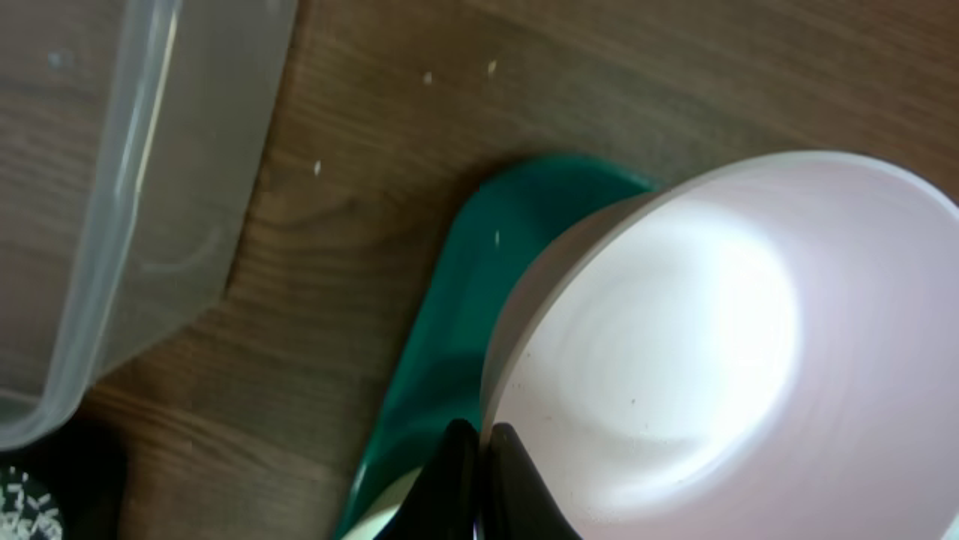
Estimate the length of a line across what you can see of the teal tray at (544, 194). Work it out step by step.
Real size ≈ 17.0 cm
Edge pixels: (355, 477), (586, 158)
Apparent size = √((586 - 355)² + (477 - 158)²) = 394 px
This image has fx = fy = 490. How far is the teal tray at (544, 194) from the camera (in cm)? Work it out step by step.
Depth = focal length × real size / apparent size = 490 × 17.0 / 394 = 21.1 cm
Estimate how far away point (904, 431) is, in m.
0.115
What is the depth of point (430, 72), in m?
0.199
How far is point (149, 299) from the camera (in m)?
0.214
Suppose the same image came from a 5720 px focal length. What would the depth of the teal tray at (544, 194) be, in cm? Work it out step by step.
Depth = focal length × real size / apparent size = 5720 × 17.0 / 394 = 246.8 cm
